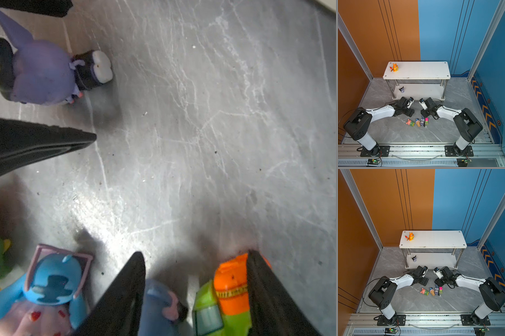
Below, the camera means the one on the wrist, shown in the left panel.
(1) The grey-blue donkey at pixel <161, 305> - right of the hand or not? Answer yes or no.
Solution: No
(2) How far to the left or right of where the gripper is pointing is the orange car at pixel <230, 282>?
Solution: 0.7 inches to the right
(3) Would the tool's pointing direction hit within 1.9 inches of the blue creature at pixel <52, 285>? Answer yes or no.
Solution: No
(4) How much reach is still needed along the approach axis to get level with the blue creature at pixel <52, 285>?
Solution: 0.2 inches
